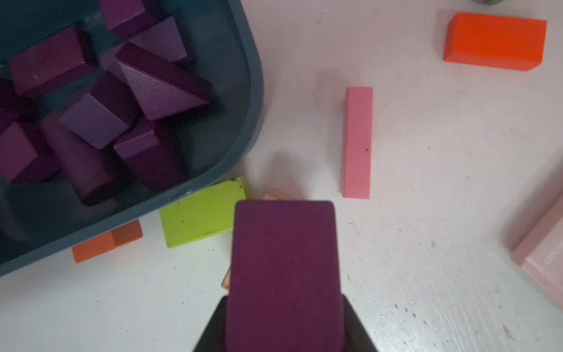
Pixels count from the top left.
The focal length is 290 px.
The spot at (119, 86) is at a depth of 187 millimeters.
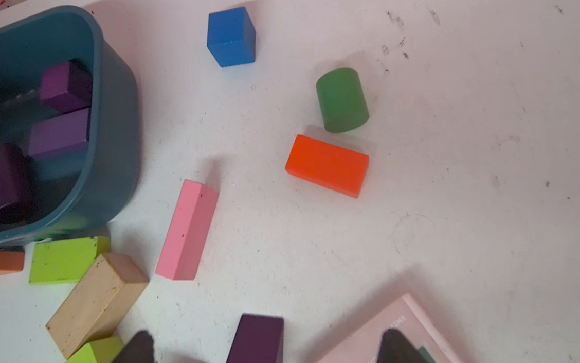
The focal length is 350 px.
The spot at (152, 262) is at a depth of 259 millimeters.
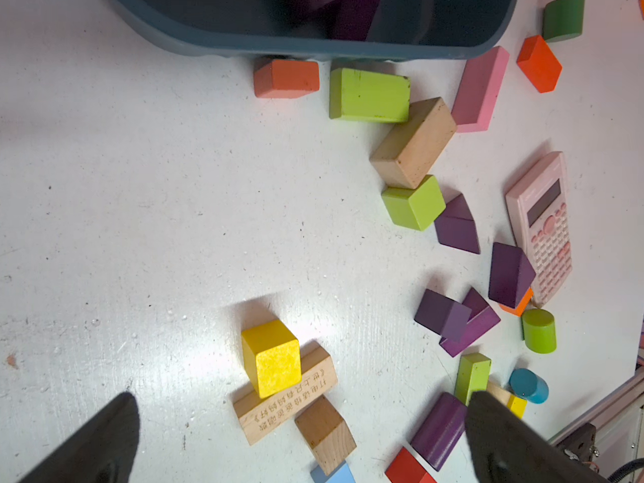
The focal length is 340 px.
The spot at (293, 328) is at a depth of 247 millimeters.
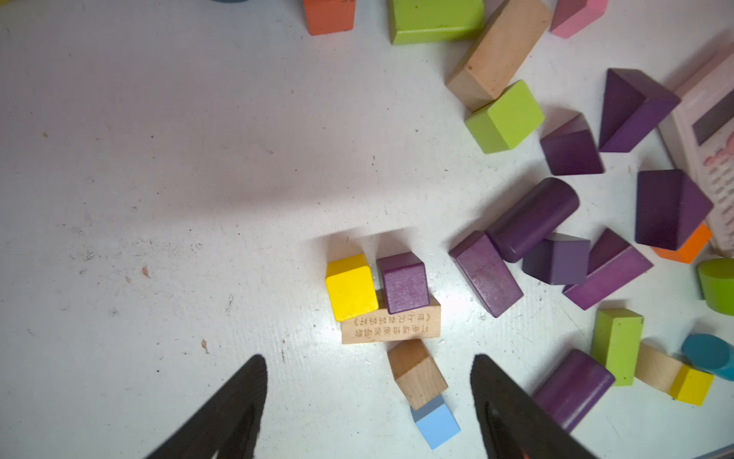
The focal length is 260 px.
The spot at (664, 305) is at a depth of 230 millimeters.
